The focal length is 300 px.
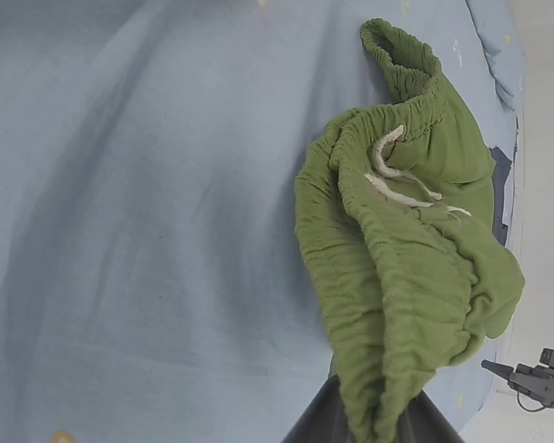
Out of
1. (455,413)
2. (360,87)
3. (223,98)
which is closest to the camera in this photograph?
(223,98)

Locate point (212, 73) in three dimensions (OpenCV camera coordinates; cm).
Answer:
(-3.3, -6.8, 13.3)

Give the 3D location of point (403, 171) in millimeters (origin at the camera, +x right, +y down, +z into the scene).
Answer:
(82, -34, 182)

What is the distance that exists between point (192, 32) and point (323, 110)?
0.306 ft

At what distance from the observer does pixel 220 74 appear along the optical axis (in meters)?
0.137

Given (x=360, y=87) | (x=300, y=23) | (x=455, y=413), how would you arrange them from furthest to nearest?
(x=455, y=413), (x=360, y=87), (x=300, y=23)

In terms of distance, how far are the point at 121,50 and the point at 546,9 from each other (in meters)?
2.022

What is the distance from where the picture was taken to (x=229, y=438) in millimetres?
141

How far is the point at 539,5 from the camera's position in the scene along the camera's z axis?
95.2 centimetres

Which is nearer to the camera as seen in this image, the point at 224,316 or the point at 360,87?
the point at 224,316

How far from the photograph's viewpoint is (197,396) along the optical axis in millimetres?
132

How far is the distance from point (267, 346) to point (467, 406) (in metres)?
0.648

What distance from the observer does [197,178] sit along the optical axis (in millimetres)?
134

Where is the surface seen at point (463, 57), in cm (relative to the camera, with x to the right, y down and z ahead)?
(30.9, -29.9, 40.9)

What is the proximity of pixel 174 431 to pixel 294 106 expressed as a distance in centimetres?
17.9

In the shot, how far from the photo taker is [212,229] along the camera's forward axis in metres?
0.140

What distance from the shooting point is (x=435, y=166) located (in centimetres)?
18.5

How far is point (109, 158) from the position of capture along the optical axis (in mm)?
109

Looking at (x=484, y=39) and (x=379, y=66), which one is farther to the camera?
(x=484, y=39)

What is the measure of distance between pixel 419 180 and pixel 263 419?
18.6 centimetres

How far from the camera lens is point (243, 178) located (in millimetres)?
150

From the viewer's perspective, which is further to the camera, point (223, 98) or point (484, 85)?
point (484, 85)

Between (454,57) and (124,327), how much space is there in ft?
1.699
